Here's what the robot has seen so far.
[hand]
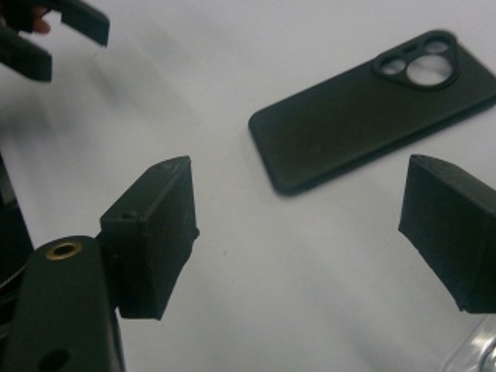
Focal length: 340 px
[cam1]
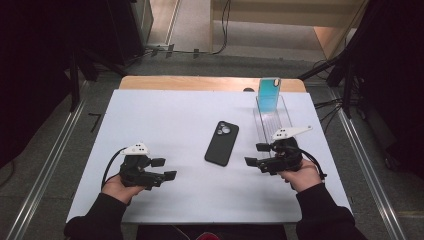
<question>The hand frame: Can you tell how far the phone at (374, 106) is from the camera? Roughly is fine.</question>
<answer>About 0.23 metres.</answer>
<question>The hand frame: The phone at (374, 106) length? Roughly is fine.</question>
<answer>About 0.16 metres.</answer>
